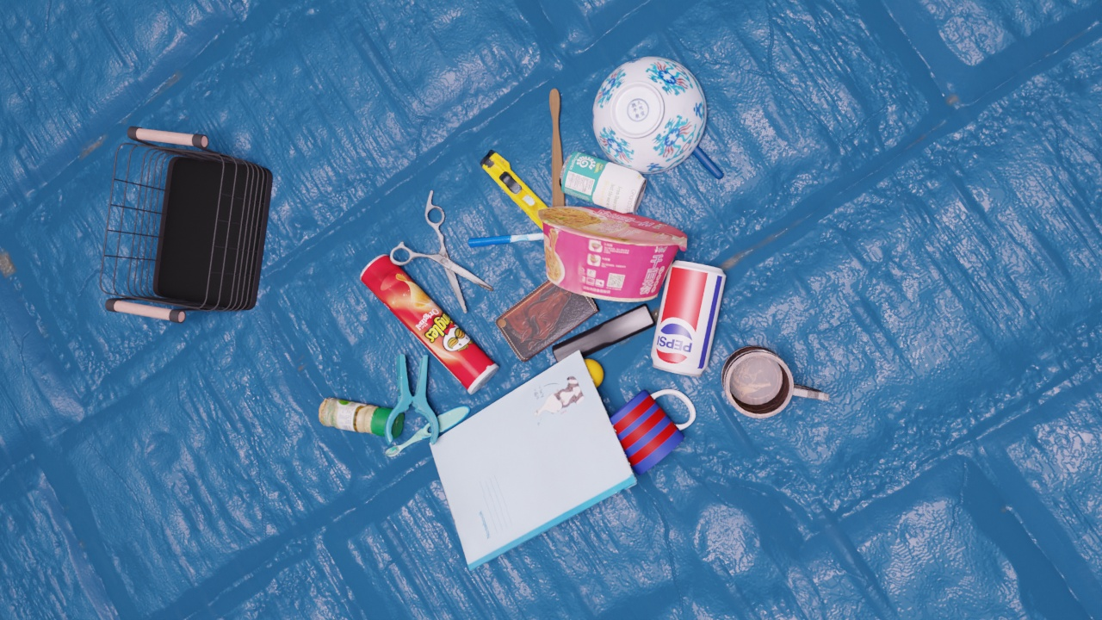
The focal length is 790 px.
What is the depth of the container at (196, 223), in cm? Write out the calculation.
Edges: (198, 134), (172, 321)
Real span across the line of sight ≈ 25.6 cm
Span in the image = √((198 − 172)² + (321 − 134)²) = 189 px
Distance from the camera = focal length × real span / span in the image = 790 × 25.6 / 189 = 107.0 cm
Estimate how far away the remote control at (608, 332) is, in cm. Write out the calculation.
Edges: (554, 358), (651, 314)
Real span across the line of sight ≈ 13.6 cm
Span in the image = √((651 − 554)² + (358 − 314)²) = 107 px
Distance from the camera = focal length × real span / span in the image = 790 × 13.6 / 107 = 100.4 cm
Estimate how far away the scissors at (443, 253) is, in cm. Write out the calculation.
Edges: (389, 254), (467, 309)
Real span across the line of sight ≈ 12.7 cm
Span in the image = √((467 − 389)² + (309 − 254)²) = 95 px
Distance from the camera = focal length × real span / span in the image = 790 × 12.7 / 95 = 105.6 cm
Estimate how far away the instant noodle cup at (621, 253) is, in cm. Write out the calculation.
Edges: (538, 217), (686, 247)
Real span across the line of sight ≈ 18.0 cm
Span in the image = √((686 − 538)² + (247 − 217)²) = 151 px
Distance from the camera = focal length × real span / span in the image = 790 × 18.0 / 151 = 94.2 cm
